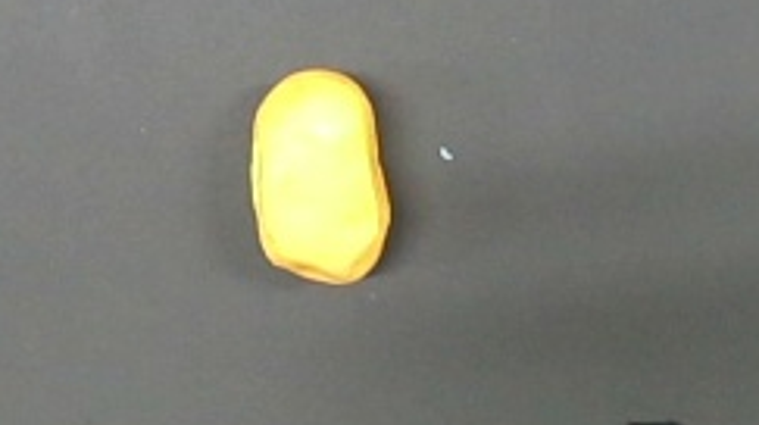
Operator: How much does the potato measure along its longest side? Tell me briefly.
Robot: I make the potato about 3.6 inches.
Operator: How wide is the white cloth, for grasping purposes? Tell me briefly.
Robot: The camera can't see the white cloth from here.
